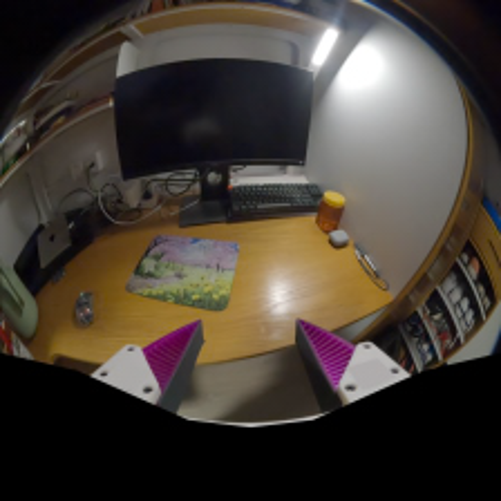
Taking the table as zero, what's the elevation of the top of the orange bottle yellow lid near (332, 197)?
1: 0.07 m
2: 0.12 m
2

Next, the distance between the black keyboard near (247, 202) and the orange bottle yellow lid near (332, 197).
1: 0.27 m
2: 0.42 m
1

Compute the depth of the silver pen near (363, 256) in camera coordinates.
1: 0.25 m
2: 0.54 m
2

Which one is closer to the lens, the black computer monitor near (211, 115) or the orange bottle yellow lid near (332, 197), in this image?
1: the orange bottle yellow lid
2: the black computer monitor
2

